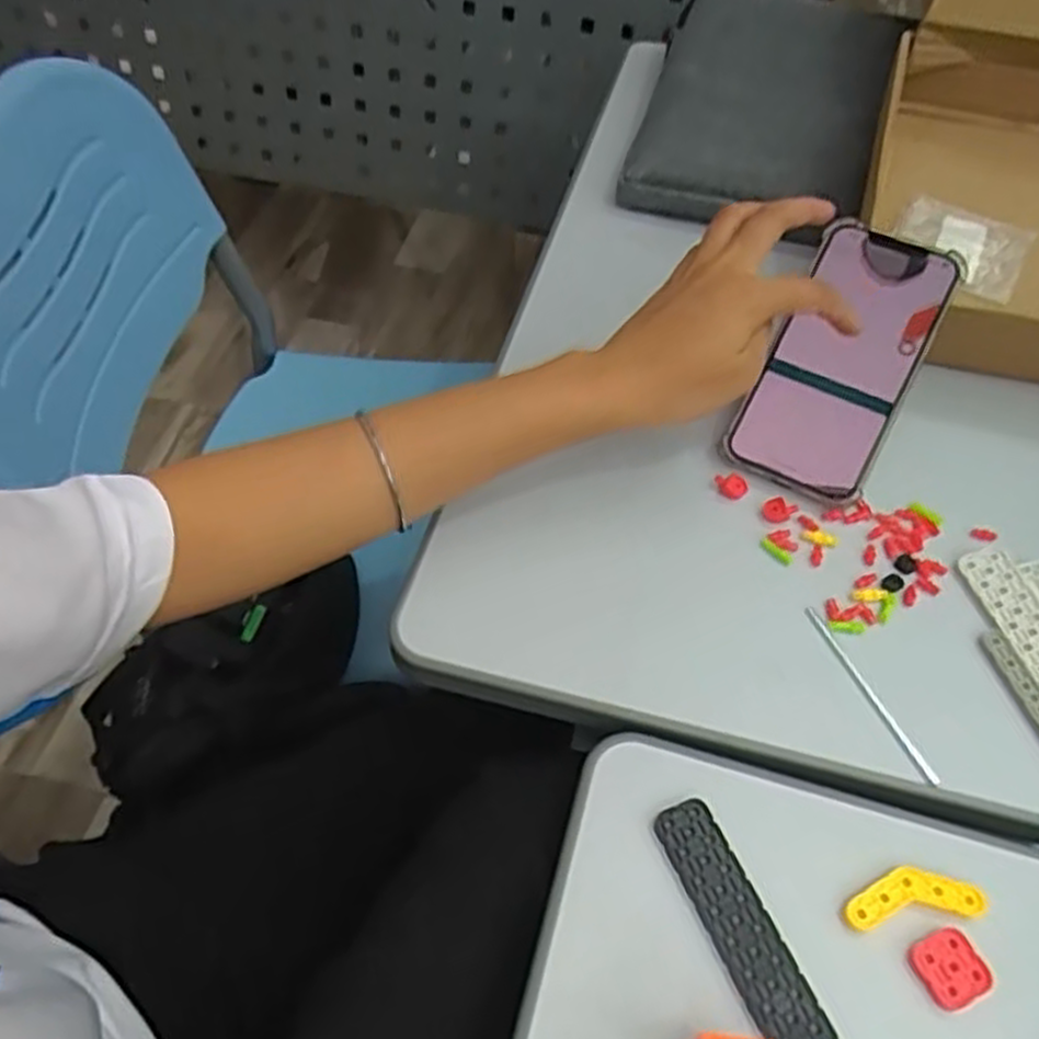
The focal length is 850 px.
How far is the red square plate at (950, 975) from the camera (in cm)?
33.7
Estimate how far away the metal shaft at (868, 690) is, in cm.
41.3
